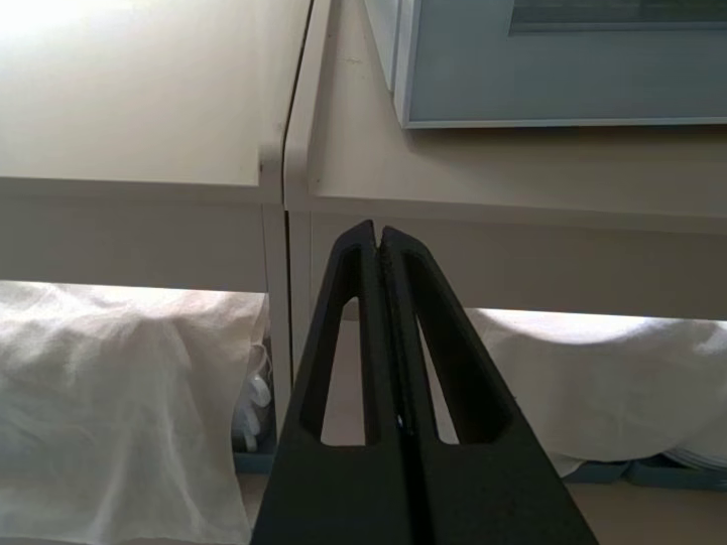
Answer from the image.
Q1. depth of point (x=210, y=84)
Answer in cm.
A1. 51.5 centimeters

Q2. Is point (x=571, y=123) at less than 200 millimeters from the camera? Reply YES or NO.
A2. NO

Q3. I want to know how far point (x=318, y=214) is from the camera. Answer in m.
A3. 0.432 meters

